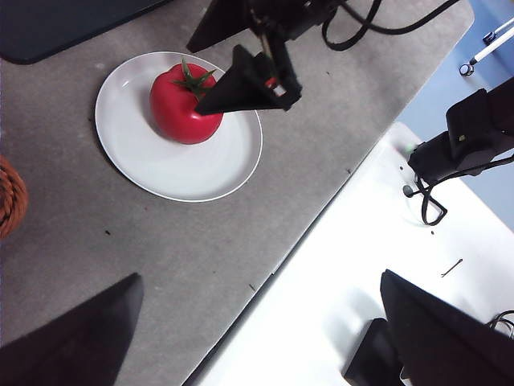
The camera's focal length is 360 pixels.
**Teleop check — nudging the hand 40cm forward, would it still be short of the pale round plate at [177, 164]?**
No

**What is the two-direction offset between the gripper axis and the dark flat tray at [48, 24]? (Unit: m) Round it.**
0.23m to the left and 0.10m up

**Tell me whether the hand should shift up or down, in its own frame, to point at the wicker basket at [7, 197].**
Down

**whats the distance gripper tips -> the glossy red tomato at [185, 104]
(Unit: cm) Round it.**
28cm

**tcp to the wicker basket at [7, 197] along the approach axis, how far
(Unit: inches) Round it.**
6in

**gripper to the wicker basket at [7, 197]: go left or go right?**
Left

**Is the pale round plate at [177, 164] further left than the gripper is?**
Yes

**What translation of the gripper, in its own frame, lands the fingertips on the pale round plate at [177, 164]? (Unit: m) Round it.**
0.10m to the left, 0.04m down and 0.29m forward

